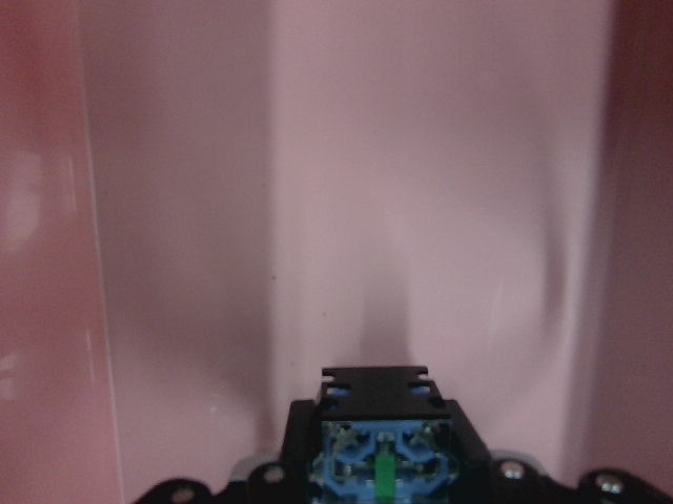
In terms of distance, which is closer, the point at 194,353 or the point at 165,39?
the point at 165,39

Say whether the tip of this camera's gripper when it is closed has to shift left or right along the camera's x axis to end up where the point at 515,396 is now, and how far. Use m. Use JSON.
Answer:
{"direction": "right", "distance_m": 0.047}

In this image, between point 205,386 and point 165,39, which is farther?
point 205,386

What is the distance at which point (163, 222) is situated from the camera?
15.7 centimetres

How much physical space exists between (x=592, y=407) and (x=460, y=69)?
4.67 inches

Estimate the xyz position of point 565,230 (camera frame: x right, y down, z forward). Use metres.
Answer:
(0.070, -0.007, 0.151)

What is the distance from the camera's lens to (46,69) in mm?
148

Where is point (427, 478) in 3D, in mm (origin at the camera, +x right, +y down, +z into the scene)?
(24, 59, 128)

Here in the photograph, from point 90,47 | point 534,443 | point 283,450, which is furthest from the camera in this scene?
point 534,443

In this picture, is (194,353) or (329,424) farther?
(194,353)

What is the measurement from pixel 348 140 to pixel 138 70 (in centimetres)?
6.7

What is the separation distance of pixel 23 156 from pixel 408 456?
0.141 m

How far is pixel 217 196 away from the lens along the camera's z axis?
15.4cm

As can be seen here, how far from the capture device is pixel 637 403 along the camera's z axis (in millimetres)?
162

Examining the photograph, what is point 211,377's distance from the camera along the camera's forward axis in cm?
16.7

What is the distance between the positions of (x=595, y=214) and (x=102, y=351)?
166 mm

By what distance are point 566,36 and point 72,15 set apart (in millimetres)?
145

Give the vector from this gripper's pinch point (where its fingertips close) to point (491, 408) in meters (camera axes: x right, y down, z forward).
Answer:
(0.040, -0.005, 0.005)

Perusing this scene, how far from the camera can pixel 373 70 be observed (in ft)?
0.474

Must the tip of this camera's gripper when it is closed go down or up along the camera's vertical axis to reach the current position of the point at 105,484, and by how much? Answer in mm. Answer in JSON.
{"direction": "down", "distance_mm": 23}

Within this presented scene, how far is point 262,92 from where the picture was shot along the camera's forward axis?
0.484ft

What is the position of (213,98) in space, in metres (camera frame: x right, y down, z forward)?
(-0.038, -0.047, 0.148)

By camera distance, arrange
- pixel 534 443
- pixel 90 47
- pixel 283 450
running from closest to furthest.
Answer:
pixel 283 450
pixel 90 47
pixel 534 443

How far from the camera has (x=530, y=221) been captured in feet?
0.496

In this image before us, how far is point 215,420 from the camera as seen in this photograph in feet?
0.560

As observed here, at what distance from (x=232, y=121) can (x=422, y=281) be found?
7.8 centimetres

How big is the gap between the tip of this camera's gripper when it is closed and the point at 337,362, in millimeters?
25
